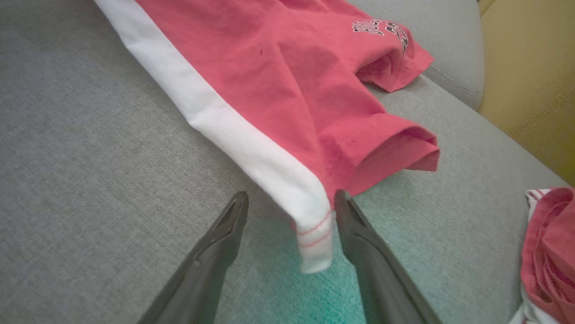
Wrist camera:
| distance from camera to the spot at pixel (433,174) | 161mm |
| distance the spot at pixel (503,101) to the spot at pixel (170,192) | 582mm |
| camera depth of the spot at pixel (503,101) | 408mm |
| straight-line distance the spot at pixel (348,118) to the spot at pixel (116,60) | 151mm |
| range the spot at pixel (425,48) to the spot at pixel (346,82) | 408mm |
| depth gap the spot at pixel (348,118) vs the spot at pixel (170,192) | 29mm |
